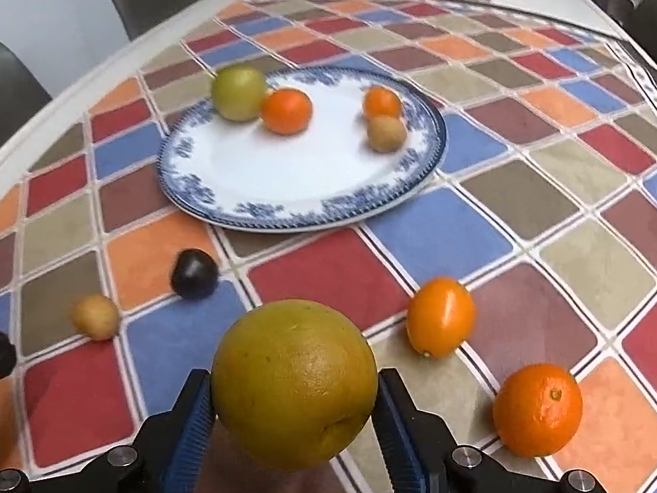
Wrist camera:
<question>If you trim the photo inward from its left edge, which gets cut off first, the oval orange fruit seen at <441, 317> or the yellow-green citrus?</question>
<answer>the yellow-green citrus</answer>
<question>In a frame centered on the yellow-green citrus with image x pointing right, is the x coordinate of the oval orange fruit seen at <441, 317> positive or negative?</question>
<answer>positive</answer>
